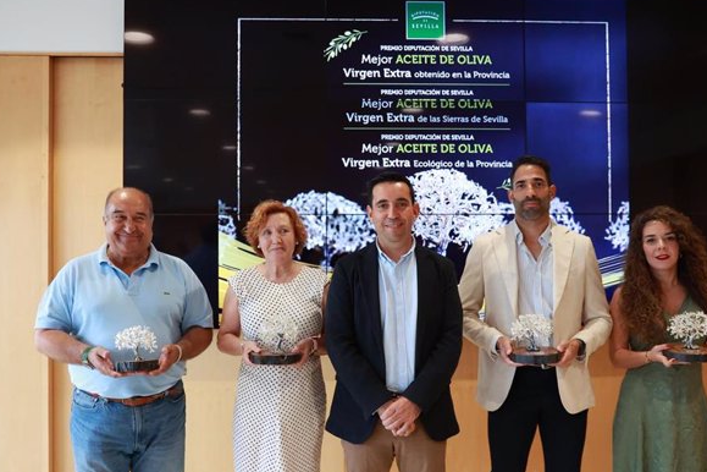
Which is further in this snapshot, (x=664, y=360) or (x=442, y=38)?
(x=442, y=38)

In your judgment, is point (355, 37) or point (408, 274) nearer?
point (408, 274)

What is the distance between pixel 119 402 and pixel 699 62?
3823mm

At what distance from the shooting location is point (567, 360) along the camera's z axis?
260cm

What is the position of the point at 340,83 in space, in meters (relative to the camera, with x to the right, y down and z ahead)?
(-0.08, -0.91, 4.05)

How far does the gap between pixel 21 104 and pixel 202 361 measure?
6.39 feet

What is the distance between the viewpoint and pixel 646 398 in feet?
8.91

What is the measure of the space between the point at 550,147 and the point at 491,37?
757 millimetres

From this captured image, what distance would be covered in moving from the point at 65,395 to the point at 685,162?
13.5 ft

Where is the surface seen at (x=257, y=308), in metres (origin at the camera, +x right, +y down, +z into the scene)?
(-0.39, 0.30, 2.71)

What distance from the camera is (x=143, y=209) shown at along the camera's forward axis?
261 cm

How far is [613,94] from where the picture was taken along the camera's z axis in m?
4.11

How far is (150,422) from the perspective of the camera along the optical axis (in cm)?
254

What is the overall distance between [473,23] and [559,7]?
1.80ft

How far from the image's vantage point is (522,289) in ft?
9.30

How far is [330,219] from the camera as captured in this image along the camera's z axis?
13.2 feet

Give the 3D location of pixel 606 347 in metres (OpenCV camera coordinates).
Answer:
(1.59, 0.71, 4.21)

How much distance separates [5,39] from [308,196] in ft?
6.91

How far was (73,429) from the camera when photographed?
2.56m

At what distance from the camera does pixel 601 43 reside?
413 cm
